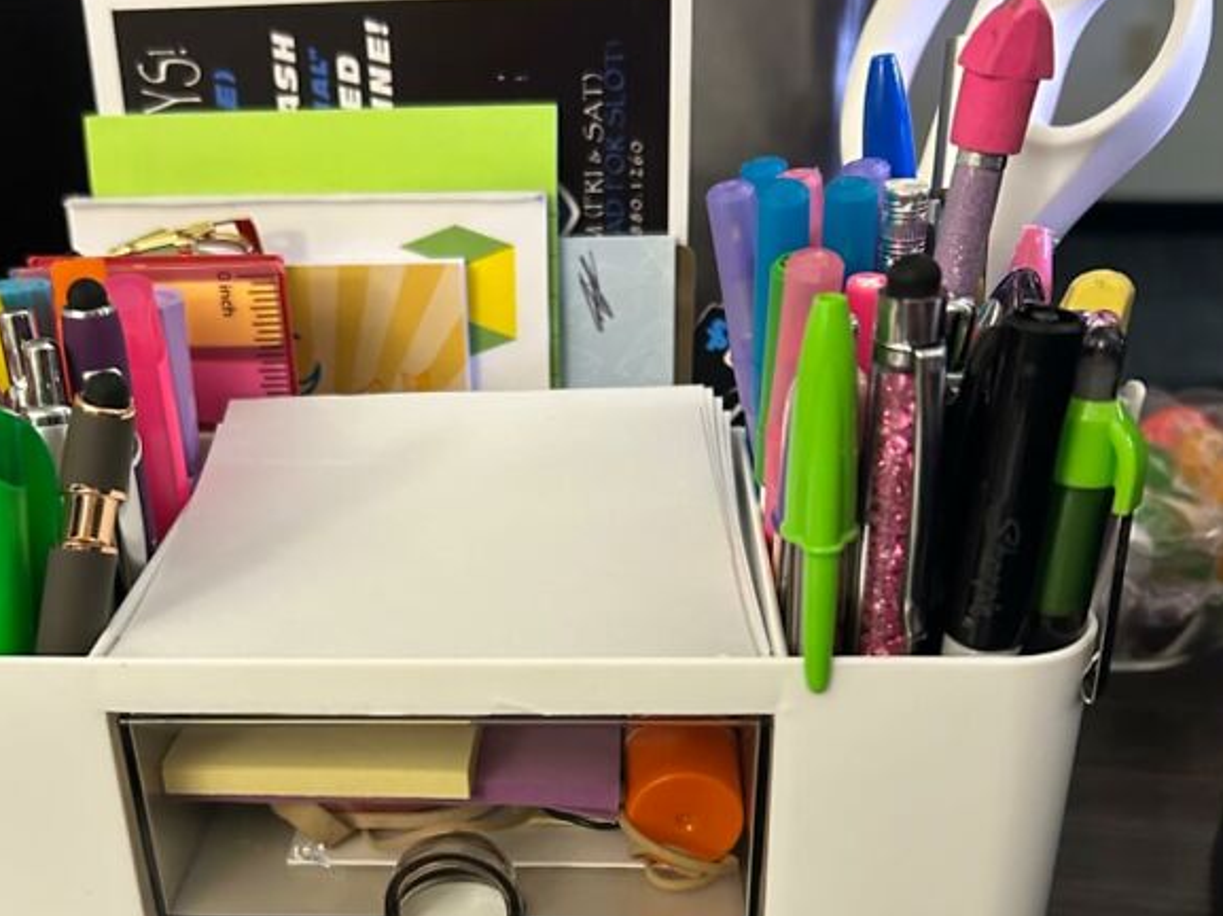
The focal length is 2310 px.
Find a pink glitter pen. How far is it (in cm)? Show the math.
Position in the image: (901, 459)
Endpoints: (884, 654), (914, 255)
Apparent size = √((914 - 884)² + (654 - 255)²) = 400 px
Actual size ≈ 5.9 cm
Distance = focal length · actual size / apparent size = 2310 · 5.9 / 400 = 34.1 cm
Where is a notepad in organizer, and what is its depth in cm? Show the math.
Position in the image: (458, 535)
Endpoints: (160, 554), (757, 529)
Apparent size = √((757 - 160)² + (554 - 529)²) = 598 px
Actual size ≈ 10.1 cm
Distance = focal length · actual size / apparent size = 2310 · 10.1 / 598 = 39.0 cm
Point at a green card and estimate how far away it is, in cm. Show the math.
Position in the image: (329, 153)
Endpoints: (87, 149), (554, 157)
Apparent size = √((554 - 87)² + (157 - 149)²) = 467 px
Actual size ≈ 9.3 cm
Distance = focal length · actual size / apparent size = 2310 · 9.3 / 467 = 46.0 cm
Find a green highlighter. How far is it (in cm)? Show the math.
Position in the image: (821, 484)
Endpoints: (812, 688), (829, 293)
Apparent size = √((829 - 812)² + (688 - 293)²) = 395 px
Actual size ≈ 5.8 cm
Distance = focal length · actual size / apparent size = 2310 · 5.8 / 395 = 33.9 cm
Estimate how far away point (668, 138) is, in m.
0.466
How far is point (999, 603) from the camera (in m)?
0.351
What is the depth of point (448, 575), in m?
0.379
